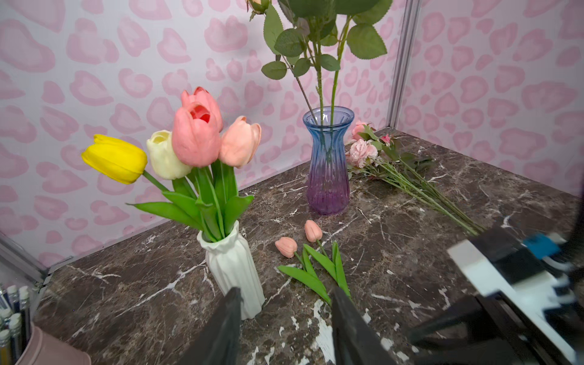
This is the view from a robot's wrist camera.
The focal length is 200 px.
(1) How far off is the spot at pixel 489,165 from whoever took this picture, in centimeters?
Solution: 57.0 cm
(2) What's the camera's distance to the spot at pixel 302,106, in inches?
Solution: 25.6 in
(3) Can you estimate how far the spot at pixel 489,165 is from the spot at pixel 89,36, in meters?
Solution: 0.976 m
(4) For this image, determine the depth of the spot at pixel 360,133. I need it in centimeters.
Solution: 60.5 cm
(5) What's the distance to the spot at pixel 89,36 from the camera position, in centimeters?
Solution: 37.9 cm
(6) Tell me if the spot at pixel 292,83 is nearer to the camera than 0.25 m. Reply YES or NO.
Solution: NO
